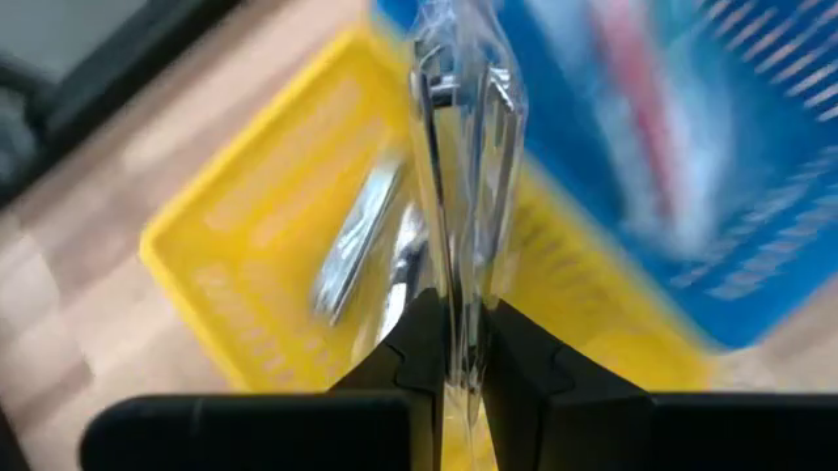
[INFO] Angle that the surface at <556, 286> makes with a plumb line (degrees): 83
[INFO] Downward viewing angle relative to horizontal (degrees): 77
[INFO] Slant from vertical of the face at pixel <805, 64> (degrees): 86
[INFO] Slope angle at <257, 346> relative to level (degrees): 75
